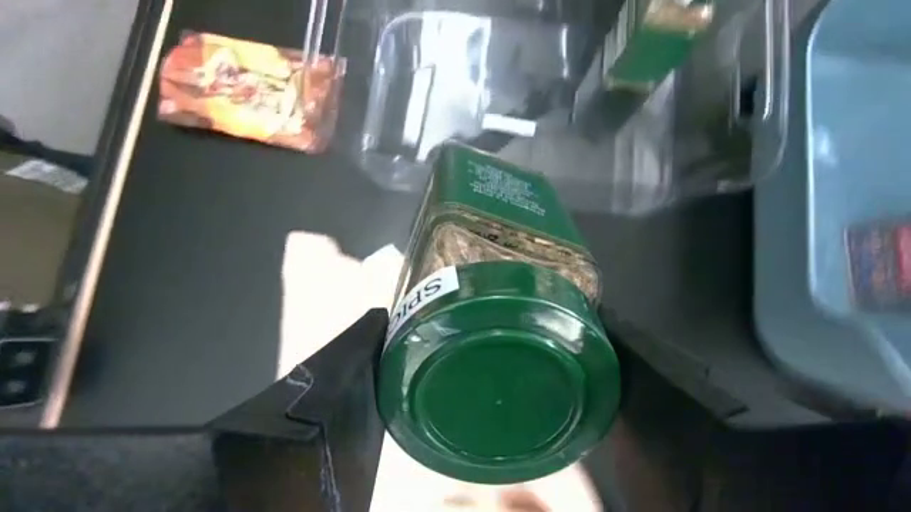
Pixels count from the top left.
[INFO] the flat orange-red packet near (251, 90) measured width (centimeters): 7.5
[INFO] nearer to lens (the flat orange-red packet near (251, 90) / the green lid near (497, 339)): green lid
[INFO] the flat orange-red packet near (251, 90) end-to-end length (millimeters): 127
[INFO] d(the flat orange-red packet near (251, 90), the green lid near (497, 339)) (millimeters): 336
